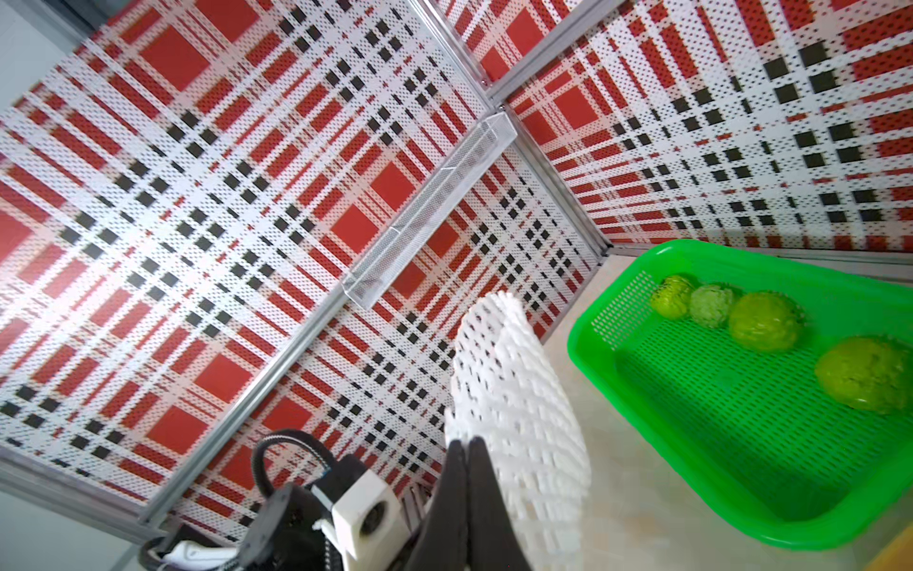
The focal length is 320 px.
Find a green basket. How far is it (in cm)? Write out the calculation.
Pixel: (797, 465)
Edges: (717, 513), (775, 257)
Apparent size = √((775 - 717)² + (513 - 257)²) = 262 px
Real size ≈ 29.5 cm
Depth = focal length × real size / apparent size = 320 × 29.5 / 262 = 36.0 cm
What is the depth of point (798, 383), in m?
0.385
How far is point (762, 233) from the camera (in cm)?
54.4
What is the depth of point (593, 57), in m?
0.502
